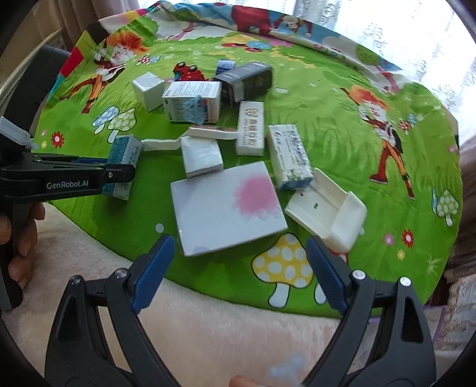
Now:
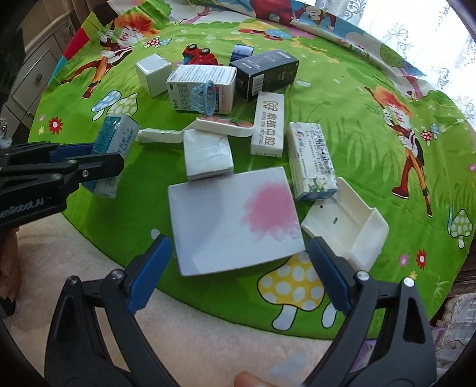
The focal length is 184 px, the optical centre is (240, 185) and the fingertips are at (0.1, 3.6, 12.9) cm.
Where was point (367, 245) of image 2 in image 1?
[347, 224]
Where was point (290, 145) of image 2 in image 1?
[270, 145]
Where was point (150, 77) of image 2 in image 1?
[147, 93]
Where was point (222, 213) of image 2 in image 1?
[215, 201]
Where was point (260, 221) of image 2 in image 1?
[247, 205]
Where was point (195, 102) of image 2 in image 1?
[187, 114]
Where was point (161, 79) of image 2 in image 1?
[156, 95]
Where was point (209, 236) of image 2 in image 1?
[207, 220]
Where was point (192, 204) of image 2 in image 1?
[191, 196]
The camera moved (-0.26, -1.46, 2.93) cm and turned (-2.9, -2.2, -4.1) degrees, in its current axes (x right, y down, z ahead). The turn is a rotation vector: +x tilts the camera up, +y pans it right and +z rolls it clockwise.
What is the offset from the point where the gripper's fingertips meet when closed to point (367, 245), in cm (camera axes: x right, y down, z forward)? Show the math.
Same point in image 1: (347, 224)
Lens distortion: too large to triangulate
Estimated depth ≈ 12.8 cm
Right of the camera ≈ 11.3 cm
Down from the camera ≈ 5.3 cm
From the fingertips = (right, down, depth) - fingertips = (11.3, 5.3, 12.8) - (0.1, 3.6, 12.9) = (11.2, 1.7, -0.1) cm
If I closed now, would that point be between the fingertips? no
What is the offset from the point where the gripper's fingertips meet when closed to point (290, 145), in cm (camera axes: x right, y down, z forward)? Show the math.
Same point in image 1: (270, 145)
Lens distortion: small
With the camera's turn undone = (270, 145) rotated by (2.9, 2.2, 4.1) degrees = (281, 137)
Disparity in x = 281 - 290 = -9 px, too small to triangulate
Estimated depth ≈ 16.6 cm
Right of the camera ≈ 4.7 cm
Down from the camera ≈ -3.8 cm
From the fingertips = (right, down, depth) - fingertips = (4.7, -3.8, 16.6) - (0.1, 3.6, 12.9) = (4.6, -7.4, 3.7) cm
If I closed now, would that point be between the fingertips? no
